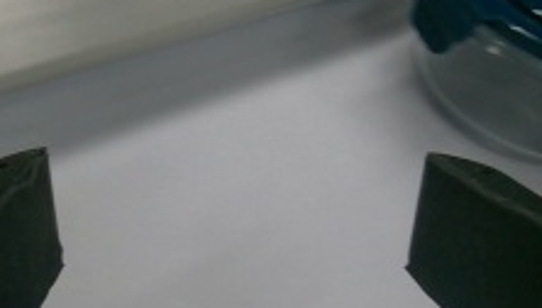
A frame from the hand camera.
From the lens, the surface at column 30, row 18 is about 256 millimeters away.
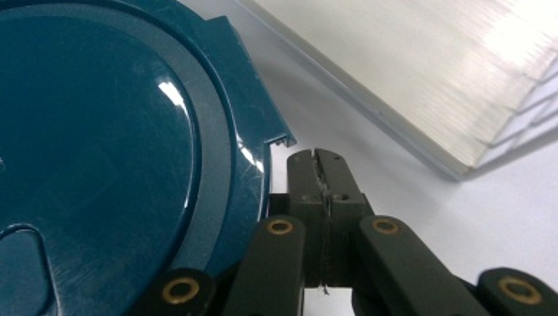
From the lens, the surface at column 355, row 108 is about 173 millimeters away.
